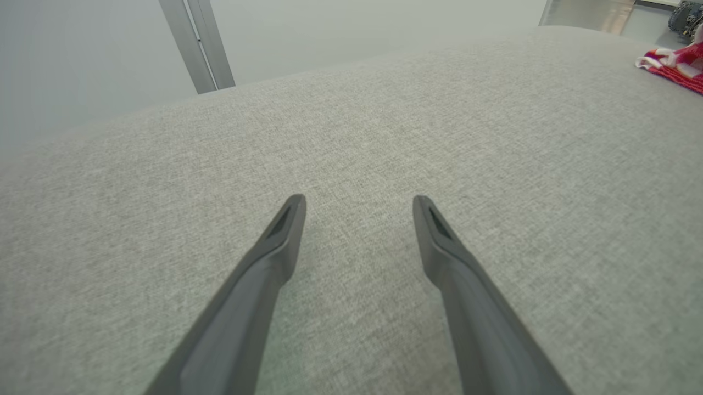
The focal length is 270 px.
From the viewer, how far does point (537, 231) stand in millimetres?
113

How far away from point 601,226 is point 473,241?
0.199ft

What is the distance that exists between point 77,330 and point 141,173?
0.290ft

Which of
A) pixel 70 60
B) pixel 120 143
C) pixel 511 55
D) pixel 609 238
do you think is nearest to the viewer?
pixel 609 238

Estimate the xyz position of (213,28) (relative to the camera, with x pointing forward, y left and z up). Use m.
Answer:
(0.470, 0.245, 0.289)

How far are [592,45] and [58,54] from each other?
0.77m

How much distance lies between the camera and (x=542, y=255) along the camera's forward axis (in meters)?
0.10

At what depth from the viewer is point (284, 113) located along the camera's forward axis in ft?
0.64

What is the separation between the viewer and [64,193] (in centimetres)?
13.8

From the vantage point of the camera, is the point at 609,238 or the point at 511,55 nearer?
the point at 609,238

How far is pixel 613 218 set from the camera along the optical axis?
118 millimetres

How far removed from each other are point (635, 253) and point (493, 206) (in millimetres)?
57

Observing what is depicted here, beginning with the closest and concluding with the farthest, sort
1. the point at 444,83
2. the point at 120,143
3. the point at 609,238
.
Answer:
the point at 609,238
the point at 120,143
the point at 444,83

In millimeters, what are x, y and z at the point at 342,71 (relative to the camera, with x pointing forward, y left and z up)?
(273, 9, 120)

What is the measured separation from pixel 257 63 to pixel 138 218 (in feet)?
1.64

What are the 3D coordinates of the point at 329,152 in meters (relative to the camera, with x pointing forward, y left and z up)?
(0.155, 0.013, 0.022)

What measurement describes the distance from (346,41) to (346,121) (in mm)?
503

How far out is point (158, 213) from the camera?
124 mm

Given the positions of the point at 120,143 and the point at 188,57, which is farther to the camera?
the point at 188,57

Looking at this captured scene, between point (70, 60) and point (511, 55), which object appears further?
point (70, 60)

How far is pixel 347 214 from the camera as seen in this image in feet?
0.40

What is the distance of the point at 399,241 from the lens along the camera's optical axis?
110mm

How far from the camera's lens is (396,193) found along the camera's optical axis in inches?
5.09
